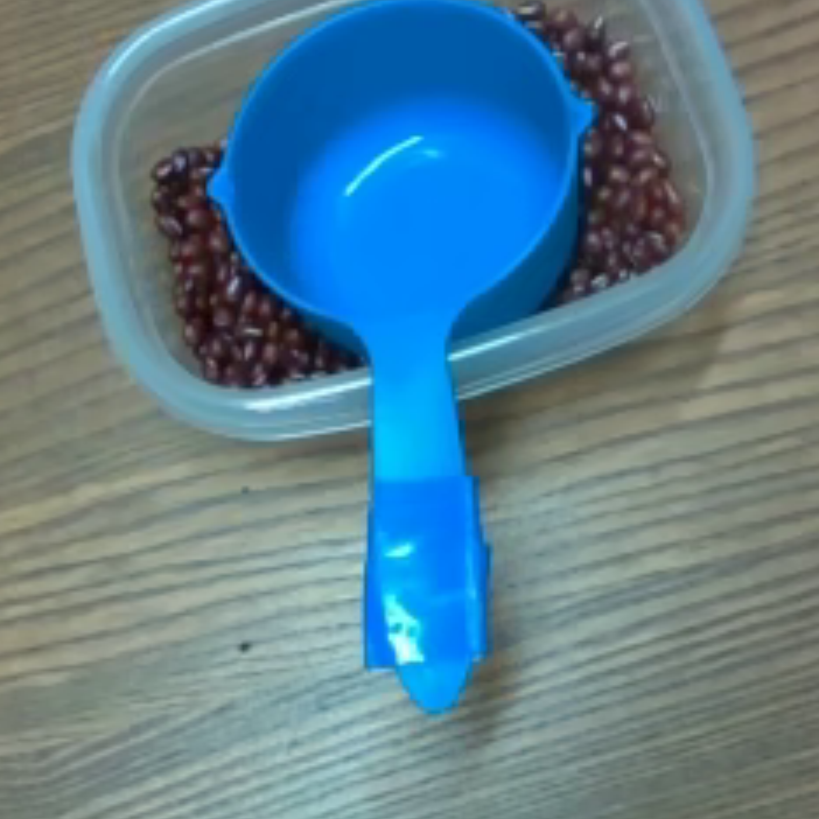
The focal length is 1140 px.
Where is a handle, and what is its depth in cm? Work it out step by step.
Location: (428, 554)
Endpoints: (427, 337), (427, 708)
Apparent size = 708 - 337 = 371 px
Physical size ~ 8.2 cm
Distance = focal length * physical size / apparent size = 1140 * 8.2 / 371 = 25.2 cm
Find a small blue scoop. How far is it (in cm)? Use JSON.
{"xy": [397, 180], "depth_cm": 31.5}
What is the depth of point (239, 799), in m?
0.318
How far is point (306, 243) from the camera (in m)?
0.308
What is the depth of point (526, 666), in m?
0.315
